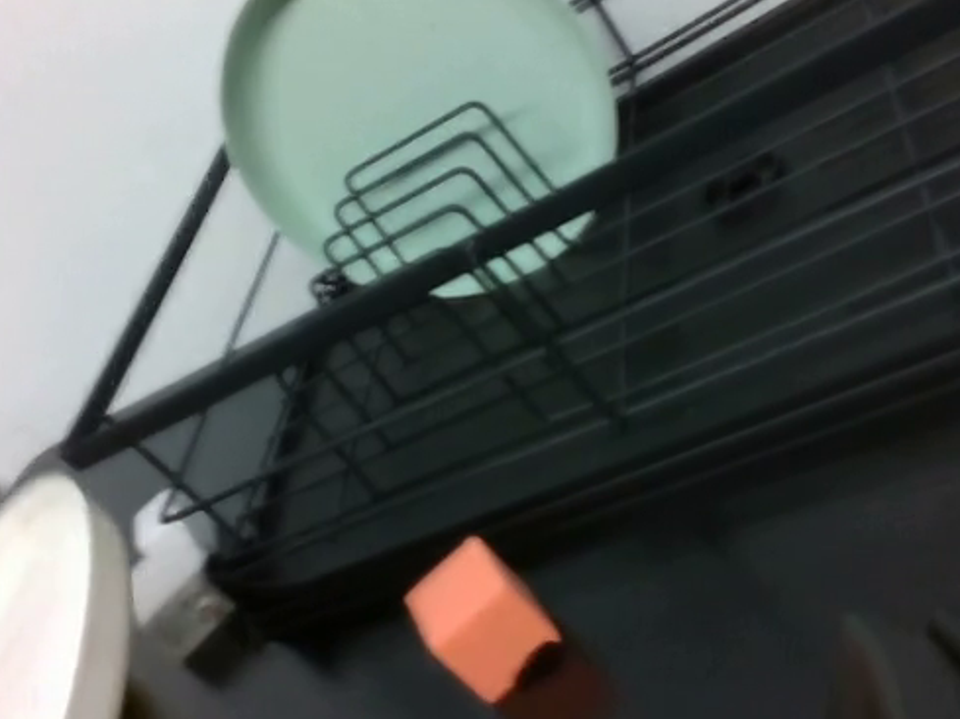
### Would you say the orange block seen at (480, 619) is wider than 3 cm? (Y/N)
Y

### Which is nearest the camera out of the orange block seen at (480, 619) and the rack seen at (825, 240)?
orange block

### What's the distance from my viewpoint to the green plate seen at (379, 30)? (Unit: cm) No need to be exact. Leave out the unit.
58

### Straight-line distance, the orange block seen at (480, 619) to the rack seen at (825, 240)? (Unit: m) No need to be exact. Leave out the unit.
0.22

